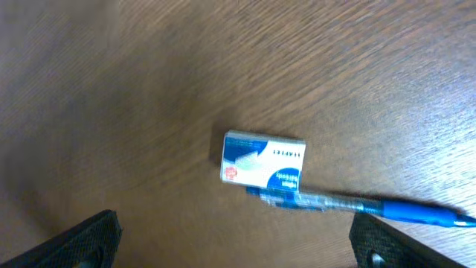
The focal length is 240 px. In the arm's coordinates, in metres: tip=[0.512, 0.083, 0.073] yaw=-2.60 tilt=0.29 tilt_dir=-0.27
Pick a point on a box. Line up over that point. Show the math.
Box: pixel (262, 159)
Spot straight below the gripper: (256, 166)
Offset right in the image ≈ 0.004 m
Offset up in the image ≈ 0.005 m
Image right, in the arm's axes = (cos(yaw), sin(yaw)) = (cos(-2.60), sin(-2.60)) = (-0.857, -0.516)
Image up, in the arm's axes = (-sin(yaw), cos(yaw)) = (0.516, -0.857)
Move = offset right · image right + offset up · image up = 0.004 · (-0.857, -0.516) + 0.005 · (0.516, -0.857) = (-0.001, -0.006) m
Target = tip + move = (0.512, 0.083) + (-0.001, -0.006) = (0.511, 0.077) m
Length of the move = √((-0.001)² + (-0.006)²) = 0.006 m
Already lined up (within 0.02 m)? 0.006 < 0.02, so yes
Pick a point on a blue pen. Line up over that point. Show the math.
Blue pen: pixel (402, 211)
Spot straight below the gripper: (256, 166)
Offset right in the image ≈ 0.093 m
Offset up in the image ≈ -0.027 m
Image right, in the arm's axes = (cos(yaw), sin(yaw)) = (cos(-2.60), sin(-2.60)) = (-0.857, -0.516)
Image up, in the arm's axes = (-sin(yaw), cos(yaw)) = (0.516, -0.857)
Move = offset right · image right + offset up · image up = 0.093 · (-0.857, -0.516) + (-0.027) · (0.516, -0.857) = (-0.094, -0.025) m
Target = tip + move = (0.512, 0.083) + (-0.094, -0.025) = (0.418, 0.058) m
Length of the move = √((-0.094)² + (-0.025)²) = 0.097 m
Already lined up (within 0.02 m)? 0.097 ≥ 0.02, so no
